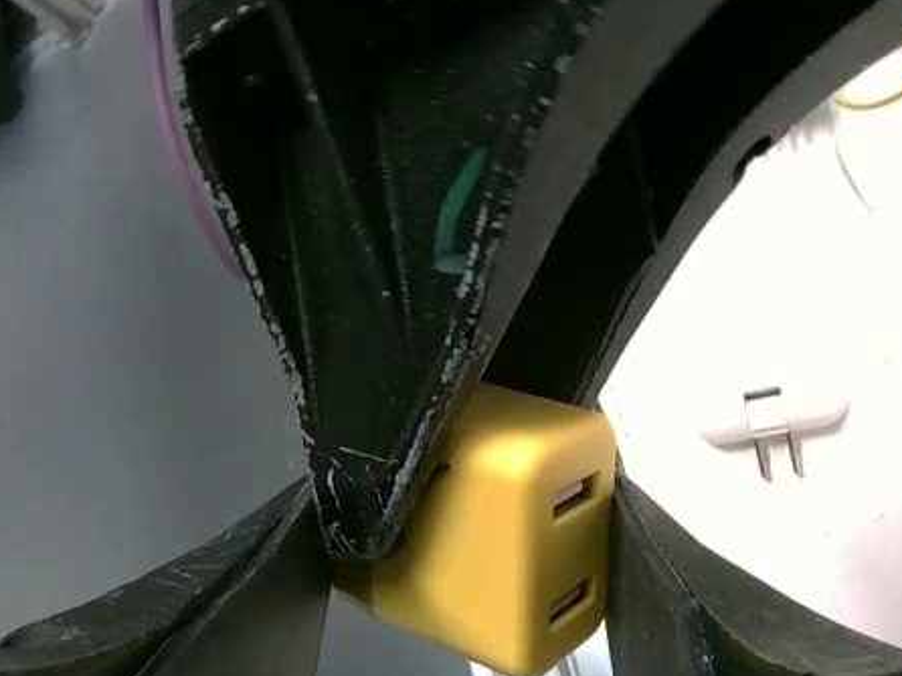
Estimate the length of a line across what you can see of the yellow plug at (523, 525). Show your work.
Real size ~ 4.4 cm
Edge pixels: (435, 641), (605, 419)
Apparent size = sqrt((605 - 435)**2 + (641 - 419)**2) = 280 px
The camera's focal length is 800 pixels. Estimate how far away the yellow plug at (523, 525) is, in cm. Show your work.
Depth = focal length * real size / apparent size = 800 * 4.4 / 280 = 12.6 cm
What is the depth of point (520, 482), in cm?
11.2
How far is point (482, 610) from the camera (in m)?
0.119
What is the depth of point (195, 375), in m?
0.487
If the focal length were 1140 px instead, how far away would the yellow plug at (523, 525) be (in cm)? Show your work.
Depth = focal length * real size / apparent size = 1140 * 4.4 / 280 = 17.9 cm
